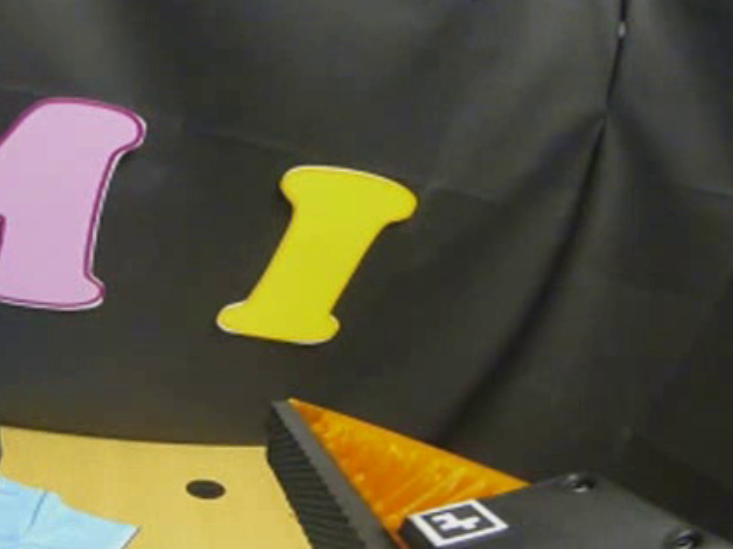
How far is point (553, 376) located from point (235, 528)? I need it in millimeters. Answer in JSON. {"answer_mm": 548}
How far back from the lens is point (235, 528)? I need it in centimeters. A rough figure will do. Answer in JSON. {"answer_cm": 73}
